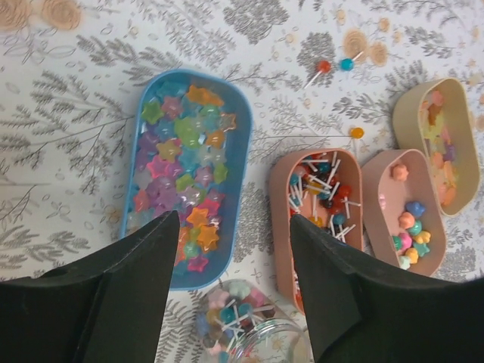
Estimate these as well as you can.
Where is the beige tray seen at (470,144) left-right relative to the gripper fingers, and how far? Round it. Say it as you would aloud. Right by thirty-four centimetres
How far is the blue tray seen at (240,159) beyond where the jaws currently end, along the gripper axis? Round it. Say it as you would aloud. Twelve centimetres
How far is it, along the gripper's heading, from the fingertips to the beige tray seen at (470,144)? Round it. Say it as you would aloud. Twenty-three centimetres
